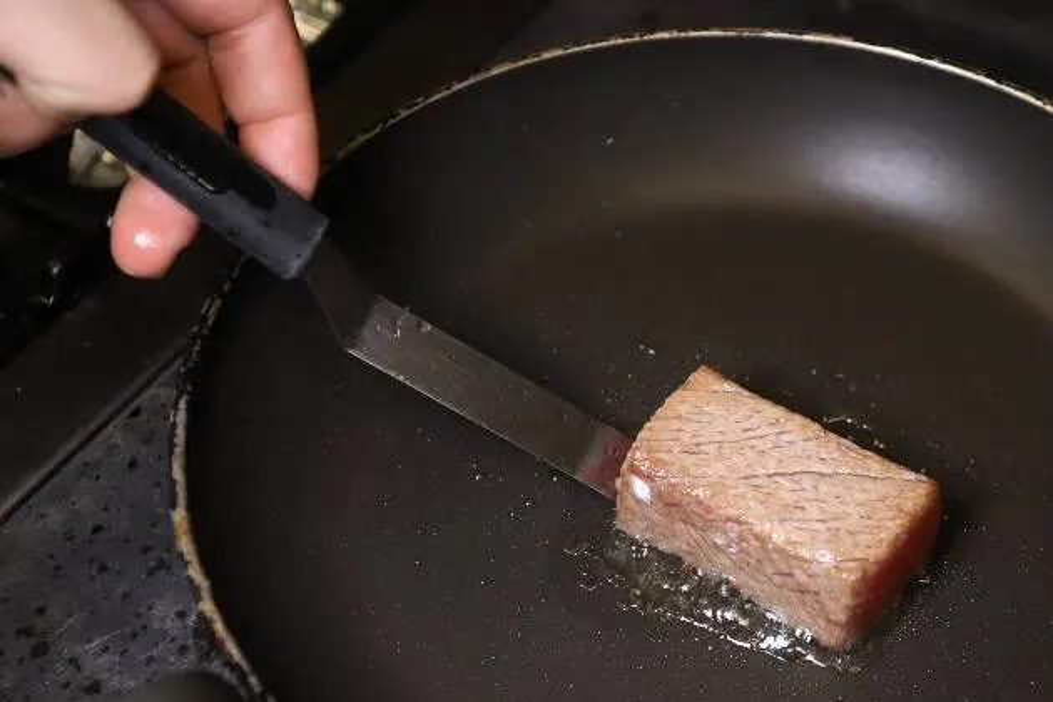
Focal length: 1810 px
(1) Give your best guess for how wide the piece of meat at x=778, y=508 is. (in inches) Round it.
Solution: ~2in
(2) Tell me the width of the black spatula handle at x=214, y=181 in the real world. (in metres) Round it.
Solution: ~0.02m
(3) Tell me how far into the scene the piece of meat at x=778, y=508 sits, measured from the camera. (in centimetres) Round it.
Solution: ~44cm
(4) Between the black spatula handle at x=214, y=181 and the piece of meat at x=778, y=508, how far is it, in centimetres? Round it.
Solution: ~16cm
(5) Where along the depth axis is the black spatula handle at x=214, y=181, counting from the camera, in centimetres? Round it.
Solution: ~42cm
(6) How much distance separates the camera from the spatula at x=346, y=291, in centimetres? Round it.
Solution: ~46cm
